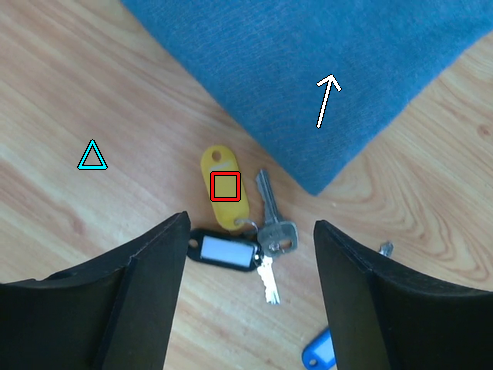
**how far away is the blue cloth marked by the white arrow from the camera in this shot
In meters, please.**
0.153 m

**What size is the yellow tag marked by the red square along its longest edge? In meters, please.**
0.050 m

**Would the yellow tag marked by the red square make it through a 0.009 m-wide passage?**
No

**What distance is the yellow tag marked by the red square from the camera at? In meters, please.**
0.169 m

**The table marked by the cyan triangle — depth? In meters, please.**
0.170 m

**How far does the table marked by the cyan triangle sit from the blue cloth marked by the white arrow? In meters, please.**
0.137 m

